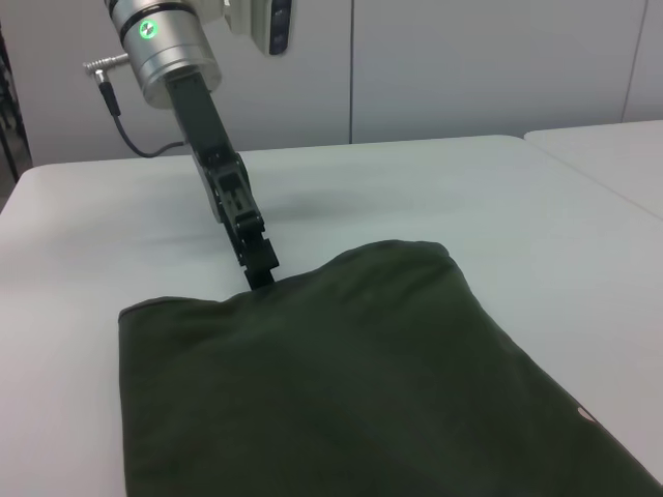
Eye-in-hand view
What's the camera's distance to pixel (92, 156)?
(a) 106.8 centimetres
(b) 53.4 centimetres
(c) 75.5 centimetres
c
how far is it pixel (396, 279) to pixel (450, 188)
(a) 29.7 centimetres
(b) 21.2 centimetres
b
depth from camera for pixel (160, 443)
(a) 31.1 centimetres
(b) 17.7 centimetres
a
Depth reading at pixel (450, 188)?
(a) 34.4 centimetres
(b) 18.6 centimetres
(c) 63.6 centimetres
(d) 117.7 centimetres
c
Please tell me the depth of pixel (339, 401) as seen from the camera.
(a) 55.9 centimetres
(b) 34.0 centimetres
b
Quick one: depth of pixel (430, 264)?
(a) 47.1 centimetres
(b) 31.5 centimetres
a
